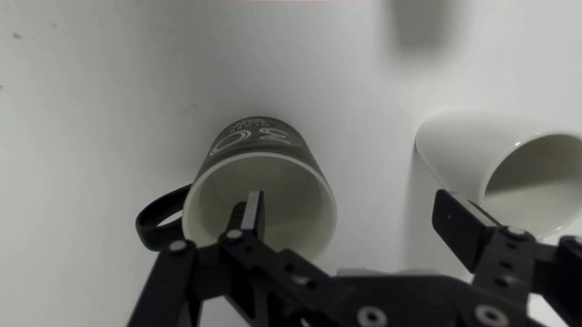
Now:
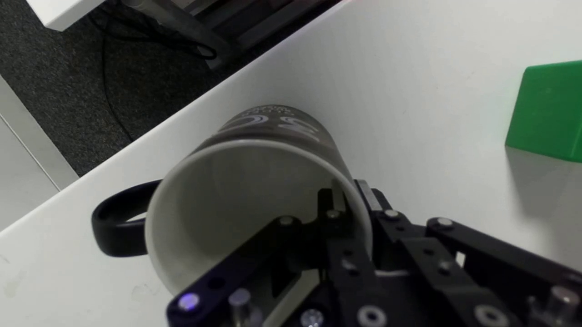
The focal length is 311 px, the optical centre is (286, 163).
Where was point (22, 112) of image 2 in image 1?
out of view
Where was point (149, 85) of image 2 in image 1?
out of view
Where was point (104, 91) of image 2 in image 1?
out of view
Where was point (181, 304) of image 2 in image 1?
on the gripper
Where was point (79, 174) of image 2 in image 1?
out of view
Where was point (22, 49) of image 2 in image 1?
out of view
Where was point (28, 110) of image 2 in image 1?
out of view
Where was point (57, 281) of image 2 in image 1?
out of view
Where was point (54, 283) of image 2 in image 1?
out of view
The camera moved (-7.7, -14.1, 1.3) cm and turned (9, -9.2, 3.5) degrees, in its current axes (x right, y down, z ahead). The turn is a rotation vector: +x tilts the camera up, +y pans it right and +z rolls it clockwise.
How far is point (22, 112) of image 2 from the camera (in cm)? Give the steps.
In image 1: out of view, so can't triangulate
Estimated depth: about 112.8 cm
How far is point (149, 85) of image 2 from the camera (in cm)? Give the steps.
In image 1: out of view, so can't triangulate
Estimated depth: about 110.5 cm
